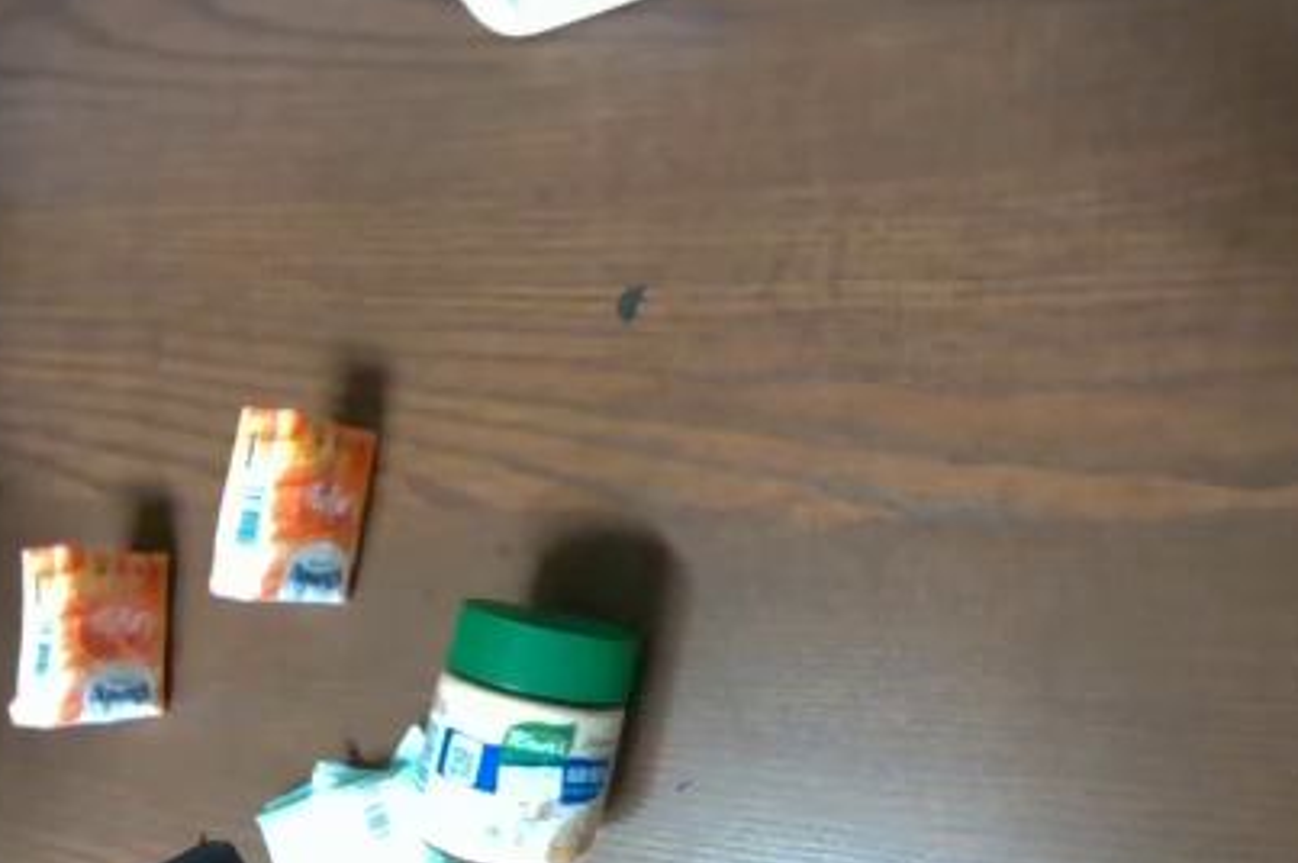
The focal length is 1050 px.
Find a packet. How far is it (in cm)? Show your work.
Pixel: (294, 507)
Endpoints: (276, 600), (310, 416)
Apparent size = sqrt((310 - 276)**2 + (600 - 416)**2) = 187 px
Actual size ~ 7.3 cm
Depth = focal length * actual size / apparent size = 1050 * 7.3 / 187 = 41.0 cm
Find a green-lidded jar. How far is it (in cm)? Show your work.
Pixel: (542, 664)
Endpoints: (432, 716), (611, 759)
Apparent size = sqrt((611 - 432)**2 + (759 - 716)**2) = 184 px
Actual size ~ 6.2 cm
Depth = focal length * actual size / apparent size = 1050 * 6.2 / 184 = 35.4 cm
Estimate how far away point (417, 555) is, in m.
0.438
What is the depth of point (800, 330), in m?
0.397
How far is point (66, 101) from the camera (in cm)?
51.4
